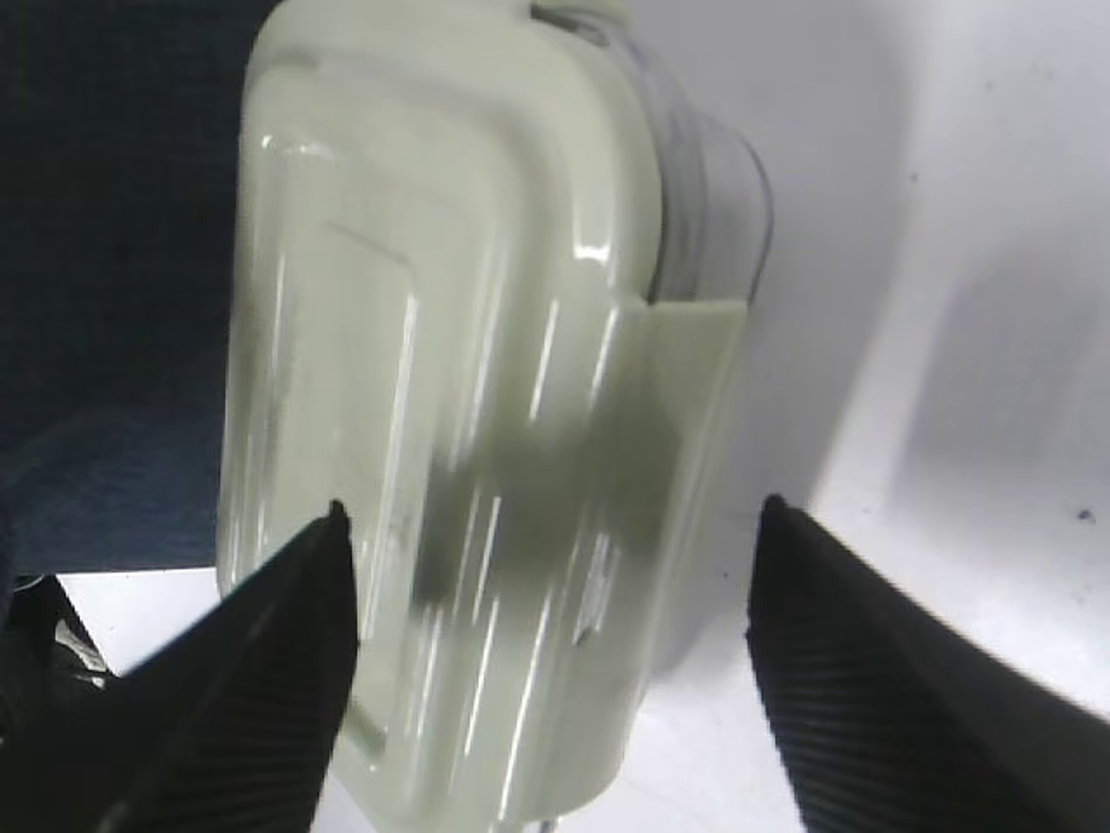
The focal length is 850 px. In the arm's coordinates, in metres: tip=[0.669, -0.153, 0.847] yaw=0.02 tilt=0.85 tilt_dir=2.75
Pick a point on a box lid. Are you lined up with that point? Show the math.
Box lid: at (453, 400)
Spot straight below the gripper: (550, 563)
Offset right in the picture ≈ -0.013 m
Offset up in the picture ≈ 0.023 m
Picture right, in the arm's axes = (cos(yaw), sin(yaw)) = (cos(0.02), sin(0.02)) = (1.000, 0.020)
Picture up, in the arm's axes = (-sin(yaw), cos(yaw)) = (-0.020, 1.000)
Move = offset right × picture right + offset up × picture up = -0.013 × (1.000, 0.020) + 0.023 × (-0.020, 1.000) = (-0.013, 0.023) m
New position = tip + move = (0.669, -0.153) + (-0.013, 0.023) = (0.656, -0.130) m
Length of the move = √((-0.013)² + 0.023²) = 0.026 m
Lined up (within 0.02 m)? 0.026 ≥ 0.02, so no
